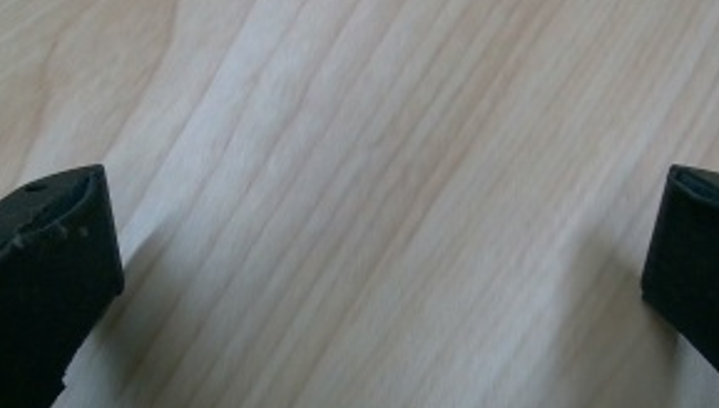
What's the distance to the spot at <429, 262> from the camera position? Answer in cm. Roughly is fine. I'd estimate 10 centimeters.
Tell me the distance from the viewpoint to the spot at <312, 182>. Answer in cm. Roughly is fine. Somewhere near 10 centimeters.
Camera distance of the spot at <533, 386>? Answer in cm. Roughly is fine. 9 centimeters.
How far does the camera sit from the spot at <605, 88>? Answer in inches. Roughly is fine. Somewhere near 4 inches.
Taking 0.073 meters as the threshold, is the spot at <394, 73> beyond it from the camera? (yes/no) yes
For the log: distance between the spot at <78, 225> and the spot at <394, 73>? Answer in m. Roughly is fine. My estimate is 0.07 meters.
